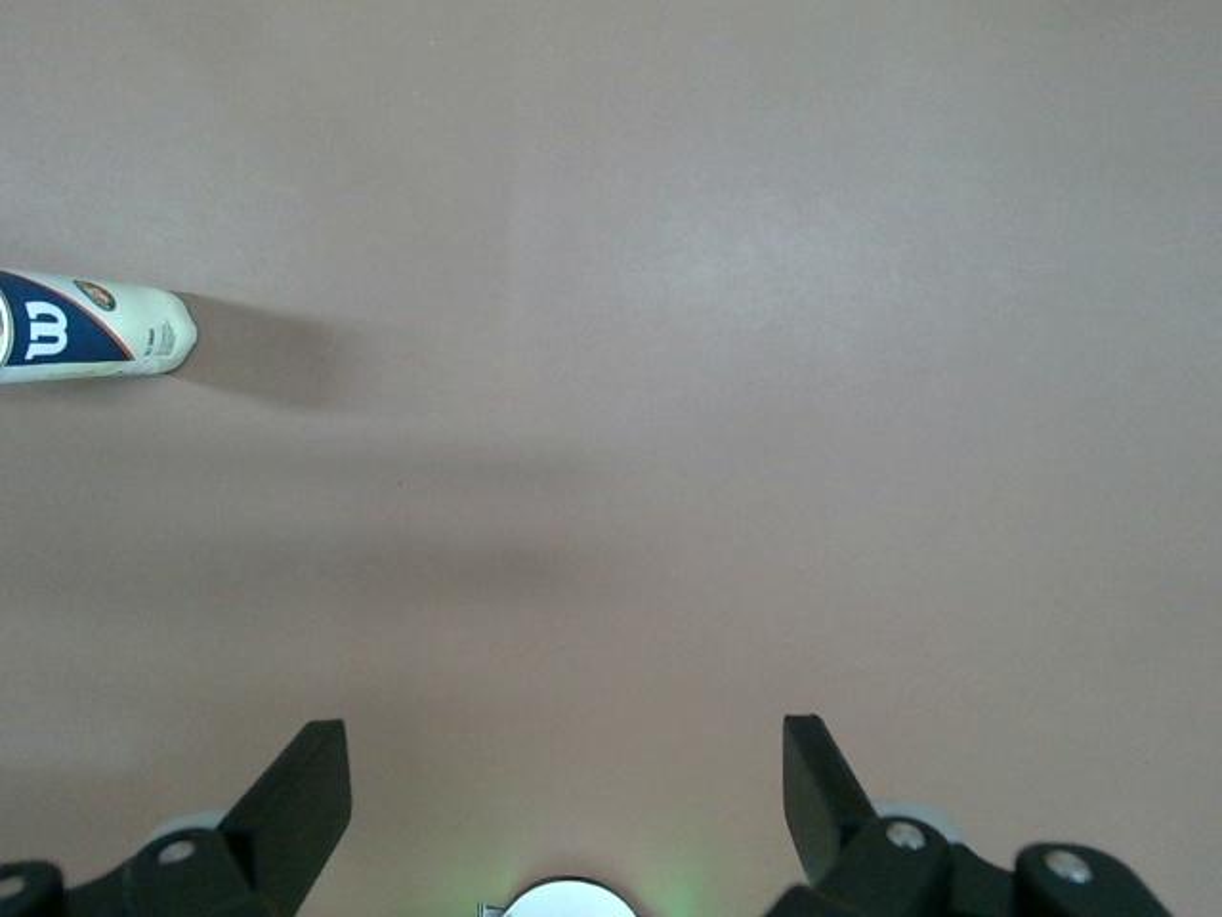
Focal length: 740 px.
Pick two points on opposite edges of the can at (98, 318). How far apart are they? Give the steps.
True size ~ 6.8 cm
Edges: (98, 281), (98, 375)
Size in pixels = 375 - 281 = 94 px
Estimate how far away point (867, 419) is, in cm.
64.7
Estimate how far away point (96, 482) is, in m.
0.67
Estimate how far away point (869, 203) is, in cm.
61.9
